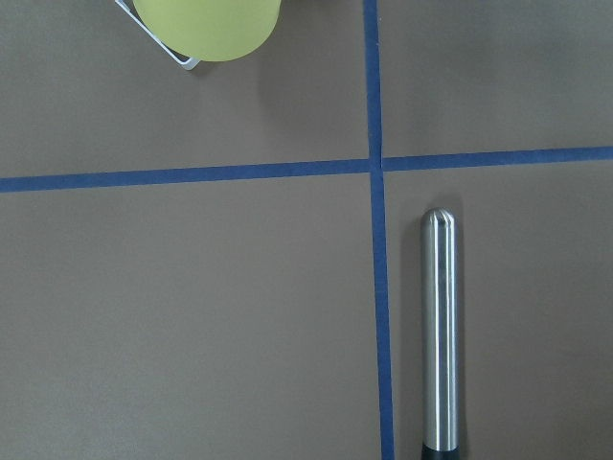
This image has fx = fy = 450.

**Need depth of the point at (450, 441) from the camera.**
32.8 centimeters.

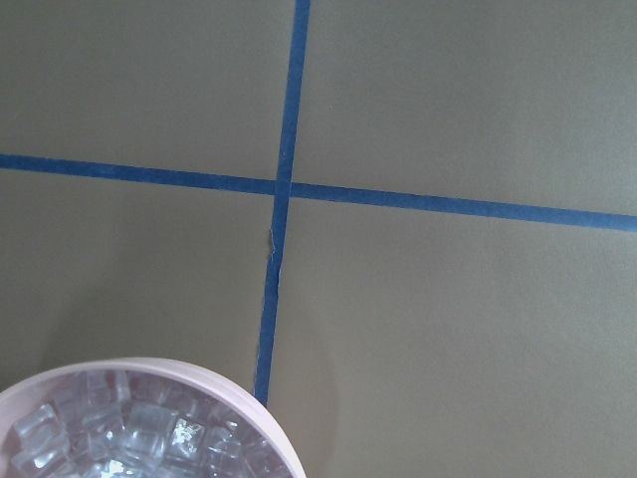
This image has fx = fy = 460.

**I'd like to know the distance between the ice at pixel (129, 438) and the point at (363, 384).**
14.6 centimeters.

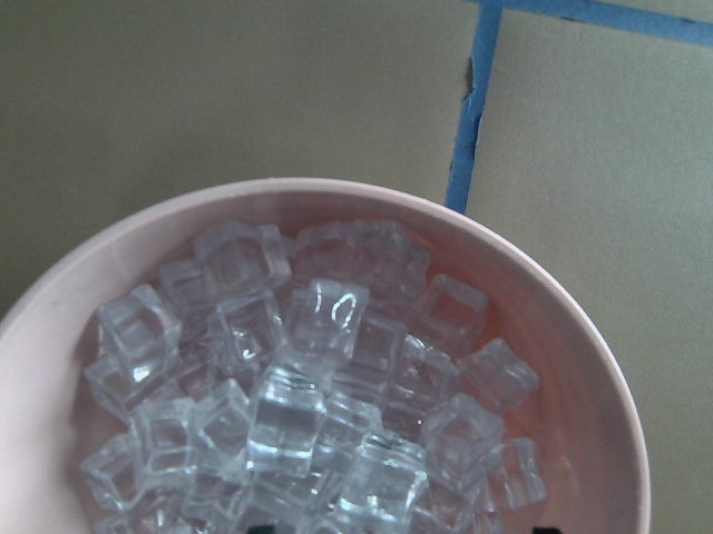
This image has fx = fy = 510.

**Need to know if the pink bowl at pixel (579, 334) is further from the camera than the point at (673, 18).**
No.

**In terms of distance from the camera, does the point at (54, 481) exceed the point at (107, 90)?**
No.

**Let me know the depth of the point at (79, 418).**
19.2 centimeters.

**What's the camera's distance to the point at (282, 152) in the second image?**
31.0 centimeters.

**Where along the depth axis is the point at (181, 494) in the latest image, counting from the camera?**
18.3 centimeters.

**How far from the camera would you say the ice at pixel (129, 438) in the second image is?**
25.3 centimeters.

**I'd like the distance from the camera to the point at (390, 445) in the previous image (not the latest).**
31.0 centimeters.

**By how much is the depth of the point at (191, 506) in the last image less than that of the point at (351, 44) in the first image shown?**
13.0 centimeters.

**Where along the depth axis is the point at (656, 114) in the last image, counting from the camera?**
23.6 centimeters.

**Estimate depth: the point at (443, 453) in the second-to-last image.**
30.9 centimeters.

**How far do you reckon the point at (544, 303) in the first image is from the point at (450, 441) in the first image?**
12.5 centimeters.

